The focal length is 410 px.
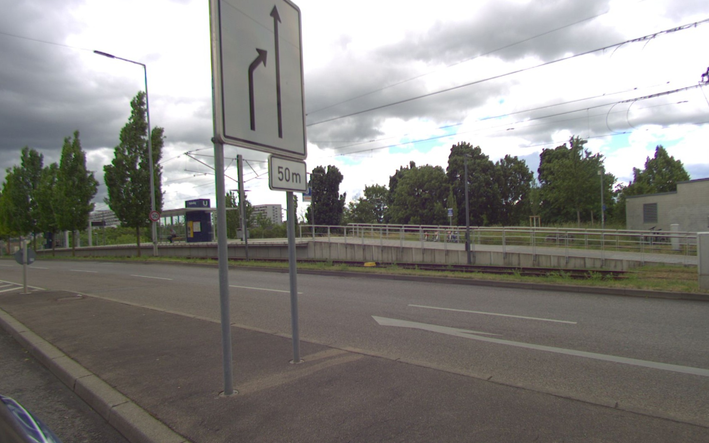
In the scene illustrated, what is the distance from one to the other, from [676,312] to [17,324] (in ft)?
34.9

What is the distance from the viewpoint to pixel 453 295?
29.9ft

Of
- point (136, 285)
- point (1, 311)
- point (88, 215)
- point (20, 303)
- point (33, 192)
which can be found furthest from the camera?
point (33, 192)

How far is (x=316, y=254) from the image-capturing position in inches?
938

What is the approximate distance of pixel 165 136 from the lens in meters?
27.8

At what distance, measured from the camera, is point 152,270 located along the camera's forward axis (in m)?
18.2

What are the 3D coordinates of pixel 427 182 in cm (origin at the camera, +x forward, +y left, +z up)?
(4483, -800, 411)

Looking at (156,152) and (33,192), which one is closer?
(156,152)

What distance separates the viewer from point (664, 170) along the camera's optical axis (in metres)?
39.9

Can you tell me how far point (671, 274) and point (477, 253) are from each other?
7.11 metres

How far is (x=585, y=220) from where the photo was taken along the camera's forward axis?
37.3 metres

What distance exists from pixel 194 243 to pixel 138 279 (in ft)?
71.0

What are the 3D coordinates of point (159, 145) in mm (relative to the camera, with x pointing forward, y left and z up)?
(27762, 12964, 4891)

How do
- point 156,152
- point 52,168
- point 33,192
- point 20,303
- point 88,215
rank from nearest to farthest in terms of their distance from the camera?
point 20,303, point 156,152, point 88,215, point 52,168, point 33,192

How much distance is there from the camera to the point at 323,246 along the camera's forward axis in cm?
2338

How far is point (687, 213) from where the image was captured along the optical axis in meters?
24.9

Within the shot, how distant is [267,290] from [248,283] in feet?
6.27

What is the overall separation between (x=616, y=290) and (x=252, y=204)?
49.5 m

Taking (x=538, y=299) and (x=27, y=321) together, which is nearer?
(x=27, y=321)

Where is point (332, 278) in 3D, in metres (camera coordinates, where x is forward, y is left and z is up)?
(13.07, 0.70, -1.76)

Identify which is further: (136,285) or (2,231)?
(2,231)

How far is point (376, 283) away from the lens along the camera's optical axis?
11.7 m

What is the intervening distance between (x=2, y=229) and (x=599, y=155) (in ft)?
196
